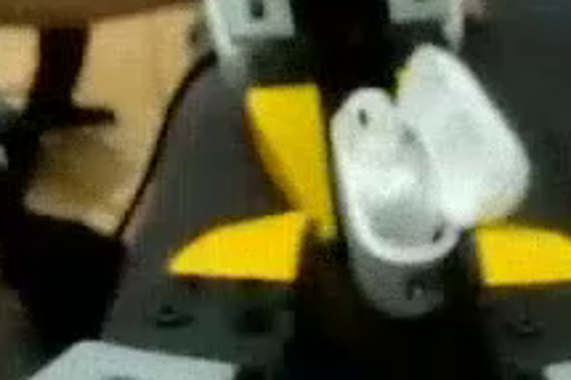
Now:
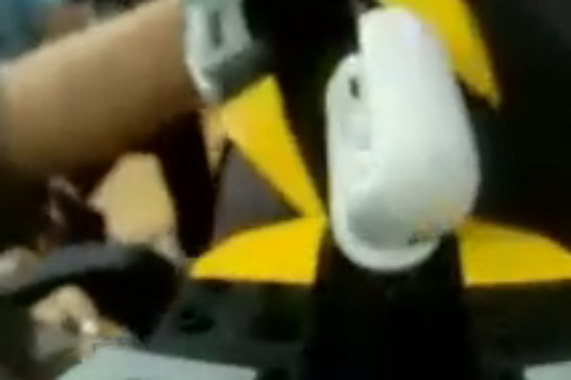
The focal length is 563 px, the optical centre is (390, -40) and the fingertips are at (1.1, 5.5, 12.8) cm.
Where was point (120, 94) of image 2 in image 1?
out of view
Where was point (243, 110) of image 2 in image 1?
[276, 97]
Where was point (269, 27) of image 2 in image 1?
[309, 23]
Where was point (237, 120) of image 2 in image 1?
[268, 104]
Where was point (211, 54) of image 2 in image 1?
[248, 22]
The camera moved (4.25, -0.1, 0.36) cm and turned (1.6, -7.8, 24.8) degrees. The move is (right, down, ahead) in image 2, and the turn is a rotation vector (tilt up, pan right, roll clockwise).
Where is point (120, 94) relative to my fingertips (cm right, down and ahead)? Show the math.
Same point in image 1: out of view, so can't triangulate
Estimated depth: about 28.9 cm
Right of the camera: about -15.4 cm
Down from the camera: about 7.6 cm
From the fingertips = (right, down, depth) - fingertips = (-15.4, 7.6, 28.9) - (1.1, 5.5, 12.8) = (-16.5, 2.1, 16.1) cm
Between the fingers? no
